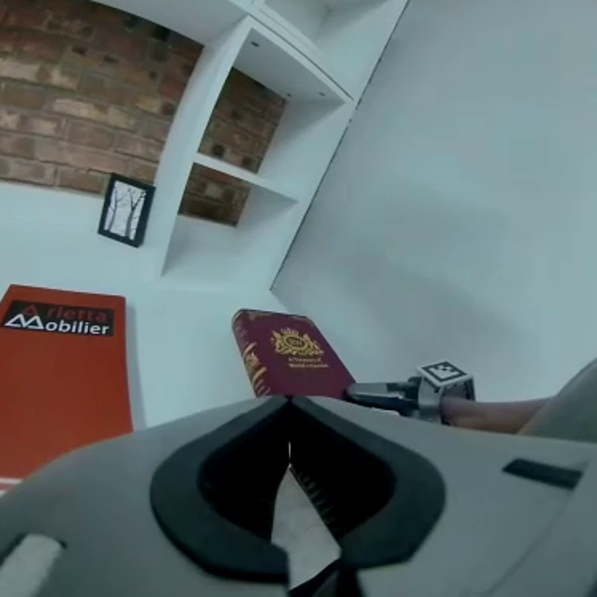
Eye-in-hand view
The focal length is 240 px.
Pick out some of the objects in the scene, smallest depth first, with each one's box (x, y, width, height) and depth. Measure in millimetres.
- red book: [231, 310, 123, 89]; 359 mm
- black picture frame: [97, 174, 58, 73]; 485 mm
- white shelf unit: [163, 19, 191, 268]; 518 mm

